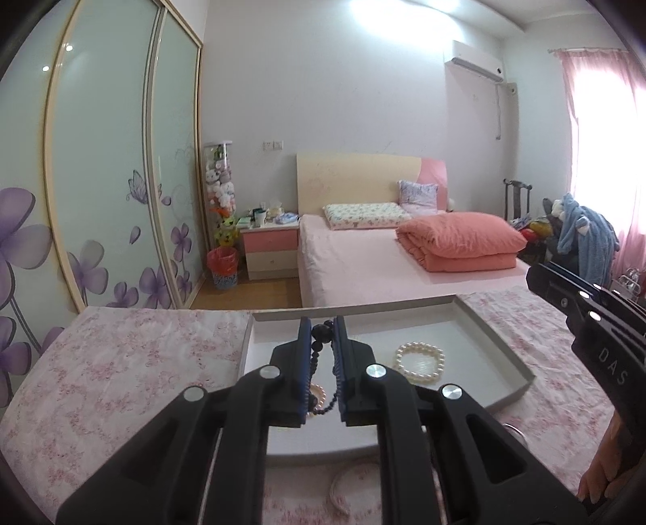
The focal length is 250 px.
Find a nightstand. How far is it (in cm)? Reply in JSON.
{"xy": [272, 245], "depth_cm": 192.2}
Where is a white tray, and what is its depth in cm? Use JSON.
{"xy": [481, 363], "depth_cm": 25.9}
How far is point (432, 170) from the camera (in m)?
2.129
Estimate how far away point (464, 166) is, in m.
2.216
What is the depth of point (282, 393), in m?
0.072
